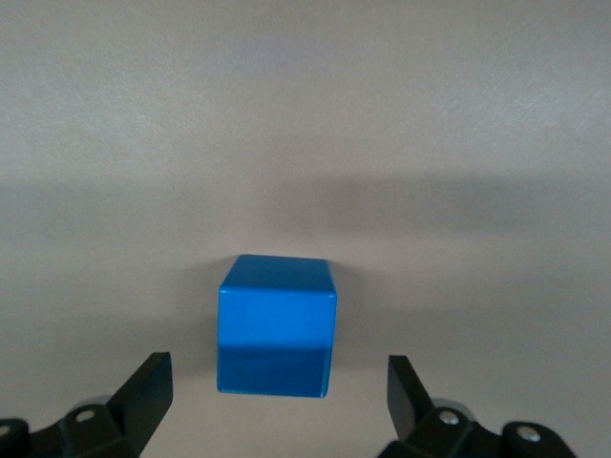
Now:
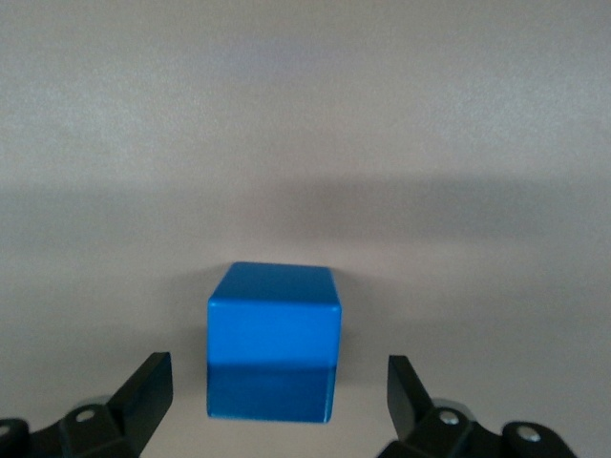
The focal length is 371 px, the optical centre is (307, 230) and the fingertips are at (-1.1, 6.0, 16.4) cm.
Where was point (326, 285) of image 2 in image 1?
[324, 276]
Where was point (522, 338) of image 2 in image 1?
[504, 325]
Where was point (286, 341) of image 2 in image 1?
[287, 324]
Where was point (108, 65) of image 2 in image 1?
[126, 75]
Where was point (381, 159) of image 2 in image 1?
[374, 162]
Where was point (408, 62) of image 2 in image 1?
[399, 74]
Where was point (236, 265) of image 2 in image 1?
[242, 258]
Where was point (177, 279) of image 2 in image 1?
[188, 270]
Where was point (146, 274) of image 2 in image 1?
[160, 265]
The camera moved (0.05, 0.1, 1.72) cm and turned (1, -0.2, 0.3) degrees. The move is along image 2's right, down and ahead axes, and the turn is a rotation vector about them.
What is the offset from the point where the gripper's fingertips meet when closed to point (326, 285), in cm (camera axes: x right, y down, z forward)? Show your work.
Same point in image 1: (324, 276)
Lens distortion: small
With the camera's turn undone = (324, 276) rotated by (-1, 0.2, -0.3) degrees = (326, 283)
Shift in y = 283 - 285 = -2 px, too small to triangulate
Estimated depth ≈ 15.4 cm
Right of the camera = (x - centre x) × depth / focal length = (326 - 307) × 15.4 / 371 = 0.8 cm
Down from the camera = (y - centre y) × depth / focal length = (285 - 230) × 15.4 / 371 = 2.3 cm
Offset = (right, down, depth) - fingertips = (0.8, 2.3, 15.4) - (-1.1, 6.0, 16.4) = (1.9, -3.7, -1.0) cm
Between the fingers? no
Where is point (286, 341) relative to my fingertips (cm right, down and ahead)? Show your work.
Same point in image 1: (287, 324)
Lens distortion: small
With the camera's turn undone = (287, 324) rotated by (-1, 0.2, -0.3) degrees = (289, 331)
Shift in y = 331 - 341 = -10 px
Pixels from centre = 331 - 230 = 101 px
Depth = (focal length × move down - pixels from centre × move ahead) / shift = (371 × 0.1 - 101 × 1.72) / (-10) = (37.1 - 173.72) / (-10) = -136.62 / (-10) = 13.7 cm
Right of the camera = (x - centre x) × depth / focal length = (286 - 307) × 13.7 / 371 = -0.8 cm
Down from the camera = (y - centre y) × depth / focal length = (341 - 230) × 13.7 / 371 = 4.1 cm
Offset = (right, down, depth) - fingertips = (-0.8, 4.1, 13.7) - (-1.1, 6.0, 16.4) = (0.3, -1.9, -2.7) cm
Between the fingers? no
